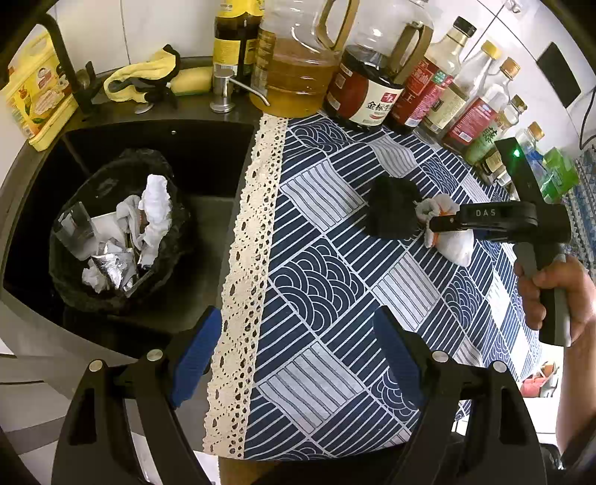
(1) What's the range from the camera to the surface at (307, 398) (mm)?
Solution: About 178mm from the camera.
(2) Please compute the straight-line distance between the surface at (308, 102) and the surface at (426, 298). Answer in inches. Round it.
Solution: The distance is about 12in.
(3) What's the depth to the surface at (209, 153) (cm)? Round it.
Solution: It's 32cm away.
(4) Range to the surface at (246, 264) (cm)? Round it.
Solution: The surface at (246, 264) sits about 21cm away.
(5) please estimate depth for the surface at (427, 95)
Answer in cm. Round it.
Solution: Approximately 25cm.
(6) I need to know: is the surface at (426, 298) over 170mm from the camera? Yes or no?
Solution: yes
